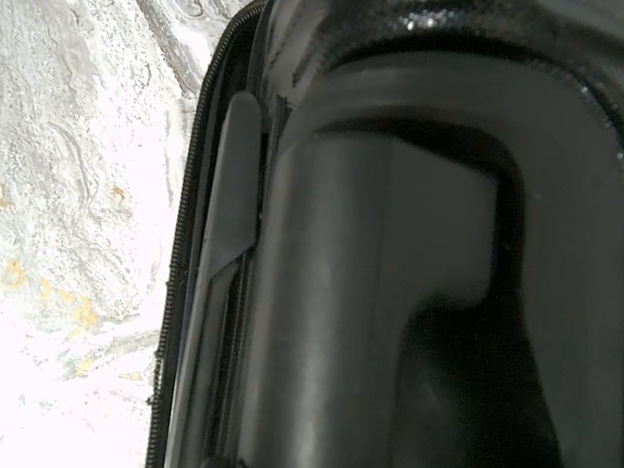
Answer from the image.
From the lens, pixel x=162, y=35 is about 27.7 cm away.
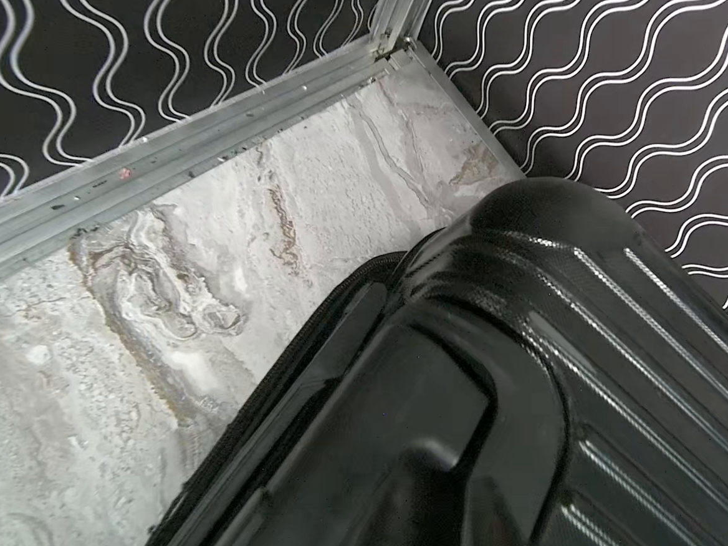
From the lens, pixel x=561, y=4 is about 35.6 cm away.
